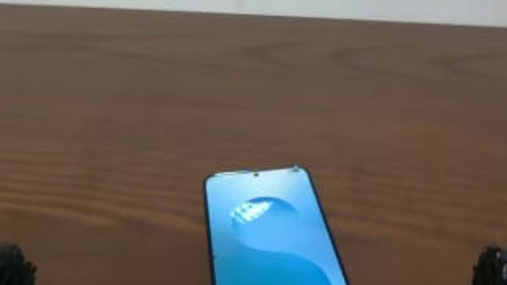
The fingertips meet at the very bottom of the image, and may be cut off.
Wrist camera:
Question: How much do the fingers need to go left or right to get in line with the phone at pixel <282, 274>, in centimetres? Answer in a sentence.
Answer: Measured sideways from the fingers, the position of the phone at pixel <282, 274> is 1.6 cm to the right.

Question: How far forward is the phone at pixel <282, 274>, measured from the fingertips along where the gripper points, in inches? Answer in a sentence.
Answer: The fingertips would draw level with the phone at pixel <282, 274> after a forward move of 5.5 in.

